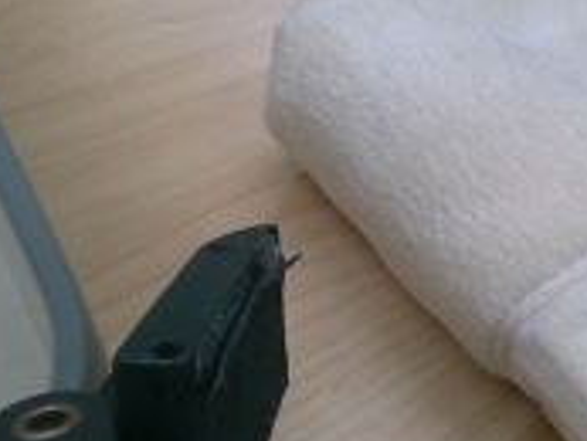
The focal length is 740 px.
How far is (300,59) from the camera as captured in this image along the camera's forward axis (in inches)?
8.39

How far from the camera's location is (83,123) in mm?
266

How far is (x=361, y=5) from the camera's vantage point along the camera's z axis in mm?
215

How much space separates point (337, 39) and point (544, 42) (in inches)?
2.43

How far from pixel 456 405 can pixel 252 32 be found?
0.564 feet

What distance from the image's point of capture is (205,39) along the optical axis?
0.967 feet

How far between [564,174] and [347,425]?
85mm

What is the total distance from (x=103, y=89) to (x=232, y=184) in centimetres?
6.7

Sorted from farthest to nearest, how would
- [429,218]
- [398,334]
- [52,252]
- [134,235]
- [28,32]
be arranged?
[28,32] → [134,235] → [398,334] → [429,218] → [52,252]

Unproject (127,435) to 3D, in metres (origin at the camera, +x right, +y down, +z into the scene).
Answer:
(-0.015, 0.021, 0.073)

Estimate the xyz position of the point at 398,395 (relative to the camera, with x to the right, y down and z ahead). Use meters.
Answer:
(0.029, 0.047, 0.195)

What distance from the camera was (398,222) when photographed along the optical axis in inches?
7.39

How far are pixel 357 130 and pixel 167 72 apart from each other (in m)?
0.11

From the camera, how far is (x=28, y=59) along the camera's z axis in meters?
0.29

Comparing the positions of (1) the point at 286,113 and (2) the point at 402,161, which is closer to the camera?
(2) the point at 402,161

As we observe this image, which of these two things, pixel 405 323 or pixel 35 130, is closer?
pixel 405 323

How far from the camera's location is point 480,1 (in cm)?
21.9

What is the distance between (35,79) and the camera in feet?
0.92

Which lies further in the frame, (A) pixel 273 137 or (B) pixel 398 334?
(A) pixel 273 137

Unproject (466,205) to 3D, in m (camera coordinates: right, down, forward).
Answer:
(0.042, -0.004, 0.176)

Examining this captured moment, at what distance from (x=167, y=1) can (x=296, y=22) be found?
10.9cm

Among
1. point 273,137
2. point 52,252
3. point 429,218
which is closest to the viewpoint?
point 52,252

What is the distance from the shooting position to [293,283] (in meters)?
0.22
